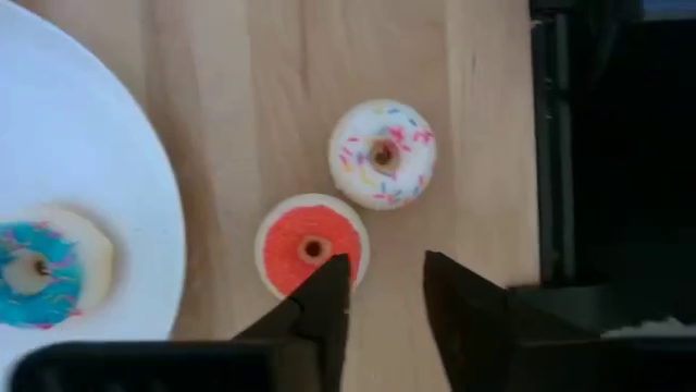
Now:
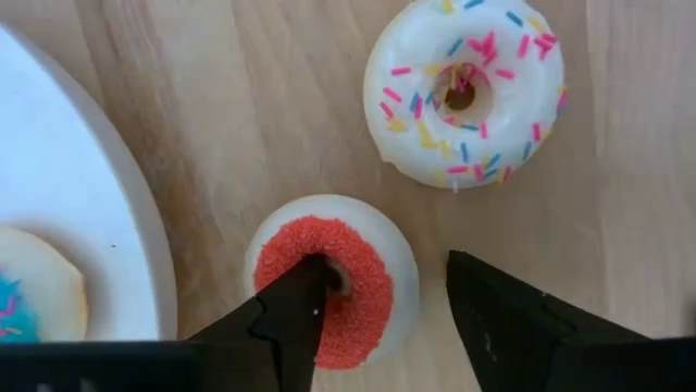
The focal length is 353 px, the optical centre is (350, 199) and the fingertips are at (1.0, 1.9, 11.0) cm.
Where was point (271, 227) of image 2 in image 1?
[273, 215]
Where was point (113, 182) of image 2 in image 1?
[170, 177]
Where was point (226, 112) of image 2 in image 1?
[238, 146]
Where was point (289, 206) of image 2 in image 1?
[287, 202]
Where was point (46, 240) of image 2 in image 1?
[86, 218]
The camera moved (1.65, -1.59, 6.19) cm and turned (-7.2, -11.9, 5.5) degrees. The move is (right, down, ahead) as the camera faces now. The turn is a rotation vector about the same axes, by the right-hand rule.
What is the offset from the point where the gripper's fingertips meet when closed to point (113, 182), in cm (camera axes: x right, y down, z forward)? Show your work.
Match in image 1: (170, 177)
Lens distortion: small
Without the rotation = (170, 177) rotated by (7.2, 11.9, -5.5) degrees = (250, 148)
Parallax in x = 250 − 113 = 137 px
Pixels from centre = 250 − 350 = -100 px
Depth = (focal length × move right − pixels from centre × move ahead) / parallax = (353 × 1.65 − (-100) × 6.19) / 137 = (582.45 − (-619)) / 137 = 1201.45 / 137 = 8.8 cm
Right of the camera = (x − centre x) × depth / focal length = (113 − 350) × 8.8 / 353 = -5.9 cm
Down from the camera = (y − centre y) × depth / focal length = (182 − 199) × 8.8 / 353 = -0.4 cm
Offset = (right, down, depth) − fingertips = (-5.9, -0.4, 8.8) − (1.0, 1.9, 11.0) = (-6.9, -2.3, -2.2) cm
Between the fingers? no
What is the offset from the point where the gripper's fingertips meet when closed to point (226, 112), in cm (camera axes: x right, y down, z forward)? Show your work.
Match in image 1: (238, 146)
Lens distortion: small
Without the rotation = (238, 146) rotated by (7.2, 11.9, -5.5) degrees = (306, 110)
Parallax in x = 306 − 226 = 80 px
Pixels from centre = 306 − 350 = -44 px
Depth = (focal length × move right − pixels from centre × move ahead) / parallax = (353 × 1.65 − (-44) × 6.19) / 80 = (582.45 − (-272.36)) / 80 = 854.81 / 80 = 10.7 cm
Right of the camera = (x − centre x) × depth / focal length = (226 − 350) × 10.7 / 353 = -3.8 cm
Down from the camera = (y − centre y) × depth / focal length = (112 − 199) × 10.7 / 353 = -2.6 cm
Offset = (right, down, depth) − fingertips = (-3.8, -2.6, 10.7) − (1.0, 1.9, 11.0) = (-4.8, -4.5, -0.3) cm
Between the fingers? no
